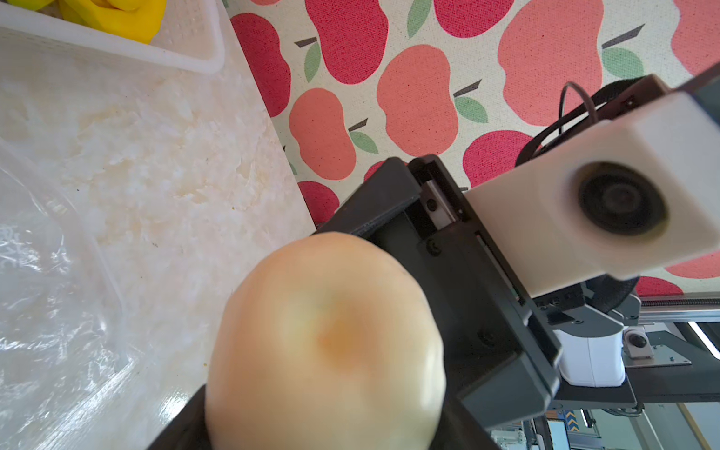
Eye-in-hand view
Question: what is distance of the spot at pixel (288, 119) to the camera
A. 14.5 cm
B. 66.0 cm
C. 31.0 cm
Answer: B

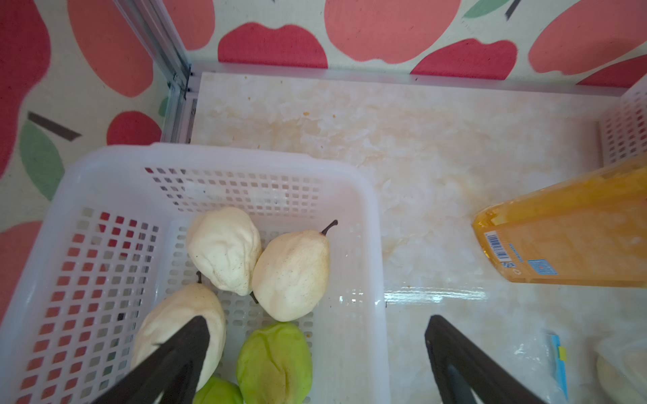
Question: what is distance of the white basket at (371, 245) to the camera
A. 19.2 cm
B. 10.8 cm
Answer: A

